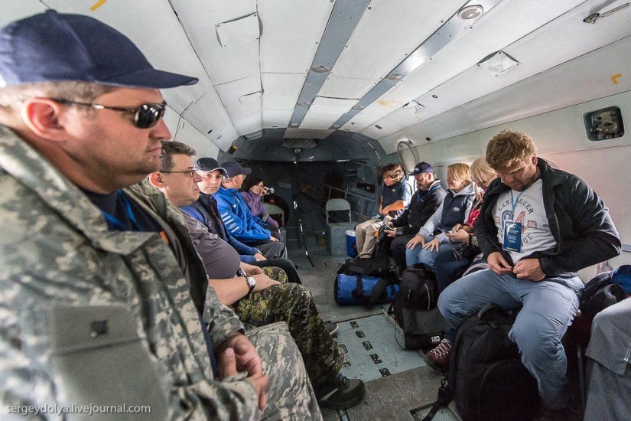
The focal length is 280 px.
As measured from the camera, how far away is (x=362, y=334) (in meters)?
2.75

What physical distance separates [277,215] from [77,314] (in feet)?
22.7

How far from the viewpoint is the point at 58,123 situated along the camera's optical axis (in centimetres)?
72

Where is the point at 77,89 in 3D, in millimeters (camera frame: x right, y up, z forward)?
(-626, 317, 730)

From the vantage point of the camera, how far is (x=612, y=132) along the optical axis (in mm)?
2316

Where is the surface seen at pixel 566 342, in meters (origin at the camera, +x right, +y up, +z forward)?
(1.80, -0.95, 2.00)

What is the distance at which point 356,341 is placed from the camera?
265 cm

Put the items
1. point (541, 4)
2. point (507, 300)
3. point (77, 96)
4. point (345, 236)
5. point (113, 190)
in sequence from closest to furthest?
1. point (77, 96)
2. point (113, 190)
3. point (541, 4)
4. point (507, 300)
5. point (345, 236)

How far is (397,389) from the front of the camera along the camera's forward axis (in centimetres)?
204

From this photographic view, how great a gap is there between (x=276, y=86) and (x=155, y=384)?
125 inches

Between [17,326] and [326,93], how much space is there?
3500 millimetres

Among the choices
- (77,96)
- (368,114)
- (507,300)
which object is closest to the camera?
(77,96)

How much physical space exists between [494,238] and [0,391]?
279cm

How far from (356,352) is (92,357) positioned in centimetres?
229

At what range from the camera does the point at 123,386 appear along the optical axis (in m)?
0.61

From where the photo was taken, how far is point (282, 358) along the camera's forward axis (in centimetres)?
130

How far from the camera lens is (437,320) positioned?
8.52 ft

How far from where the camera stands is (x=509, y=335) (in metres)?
1.73

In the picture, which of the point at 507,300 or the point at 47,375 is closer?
the point at 47,375

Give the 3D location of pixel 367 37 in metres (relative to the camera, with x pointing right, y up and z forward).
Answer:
(0.40, 1.33, 2.14)

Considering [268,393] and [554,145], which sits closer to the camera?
[268,393]

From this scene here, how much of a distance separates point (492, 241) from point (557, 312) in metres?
0.73

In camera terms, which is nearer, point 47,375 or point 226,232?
point 47,375
